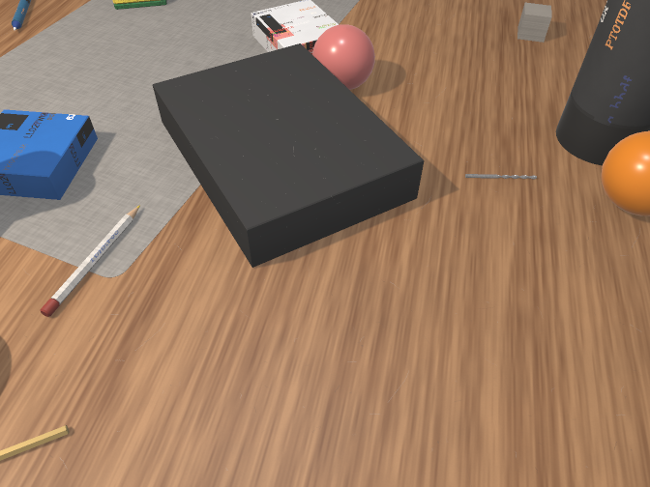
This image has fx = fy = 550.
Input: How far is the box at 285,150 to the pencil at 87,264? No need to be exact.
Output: 7 inches
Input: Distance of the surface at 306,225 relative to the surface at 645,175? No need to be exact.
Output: 10 inches
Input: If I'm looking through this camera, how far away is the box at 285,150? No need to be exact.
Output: 17 inches
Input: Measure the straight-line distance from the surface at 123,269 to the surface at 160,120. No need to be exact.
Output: 7 inches
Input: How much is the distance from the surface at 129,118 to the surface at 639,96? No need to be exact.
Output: 17 inches
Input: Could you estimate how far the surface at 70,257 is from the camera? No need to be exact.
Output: 16 inches
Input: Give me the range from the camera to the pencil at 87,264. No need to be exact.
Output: 15 inches
